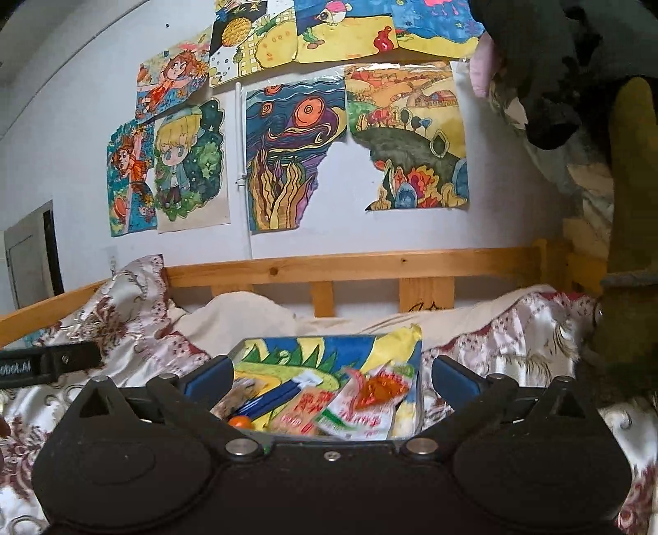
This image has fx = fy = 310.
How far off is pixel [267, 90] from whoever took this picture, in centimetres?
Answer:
64.6 centimetres
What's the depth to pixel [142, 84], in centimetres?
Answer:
69.8 centimetres
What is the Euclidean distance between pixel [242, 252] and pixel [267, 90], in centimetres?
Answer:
42.1 centimetres
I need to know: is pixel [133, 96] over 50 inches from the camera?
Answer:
No
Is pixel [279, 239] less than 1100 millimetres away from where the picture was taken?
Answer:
Yes
